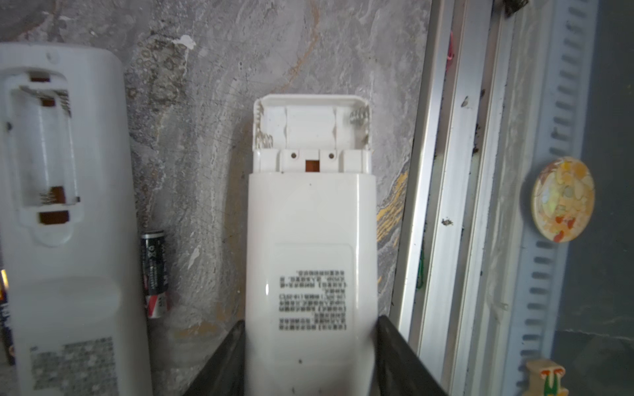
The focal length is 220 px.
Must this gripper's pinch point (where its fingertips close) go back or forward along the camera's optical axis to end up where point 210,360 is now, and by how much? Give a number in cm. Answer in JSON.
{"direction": "back", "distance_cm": 2.3}

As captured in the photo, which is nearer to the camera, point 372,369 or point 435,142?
point 372,369

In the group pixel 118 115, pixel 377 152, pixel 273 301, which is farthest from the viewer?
pixel 377 152

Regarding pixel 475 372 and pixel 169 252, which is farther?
pixel 475 372

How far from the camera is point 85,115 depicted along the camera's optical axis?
0.098 m

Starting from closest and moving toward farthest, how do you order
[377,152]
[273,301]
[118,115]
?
1. [273,301]
2. [118,115]
3. [377,152]

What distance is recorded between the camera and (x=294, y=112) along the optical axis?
105mm

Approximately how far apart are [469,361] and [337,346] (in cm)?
13.7

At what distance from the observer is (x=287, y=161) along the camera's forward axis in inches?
3.70

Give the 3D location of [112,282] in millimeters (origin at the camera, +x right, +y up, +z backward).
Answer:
(-91, -34, -102)

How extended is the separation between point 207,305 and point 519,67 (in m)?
0.256

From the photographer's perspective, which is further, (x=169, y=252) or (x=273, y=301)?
(x=169, y=252)

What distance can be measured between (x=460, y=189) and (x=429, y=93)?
0.066 m

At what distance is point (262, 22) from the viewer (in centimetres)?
12.9

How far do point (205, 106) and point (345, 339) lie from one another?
0.129 metres

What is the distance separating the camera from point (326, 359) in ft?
0.277

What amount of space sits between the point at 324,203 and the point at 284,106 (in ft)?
0.160

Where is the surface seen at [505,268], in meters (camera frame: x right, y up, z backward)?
(0.141, -0.043, -0.160)

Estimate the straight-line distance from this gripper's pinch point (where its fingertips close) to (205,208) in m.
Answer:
0.082

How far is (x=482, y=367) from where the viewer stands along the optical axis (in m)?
0.159

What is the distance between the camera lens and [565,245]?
168 mm

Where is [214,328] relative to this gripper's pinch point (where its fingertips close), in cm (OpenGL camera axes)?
(-5.4, -1.6, -3.3)

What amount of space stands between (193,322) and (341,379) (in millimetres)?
88

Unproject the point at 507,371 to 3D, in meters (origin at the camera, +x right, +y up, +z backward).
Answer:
(0.145, -0.114, -0.162)

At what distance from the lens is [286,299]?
0.085 m

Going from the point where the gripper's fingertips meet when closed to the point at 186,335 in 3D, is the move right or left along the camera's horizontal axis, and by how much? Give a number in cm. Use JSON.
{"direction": "left", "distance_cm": 6.9}

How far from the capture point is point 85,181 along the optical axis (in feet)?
0.325
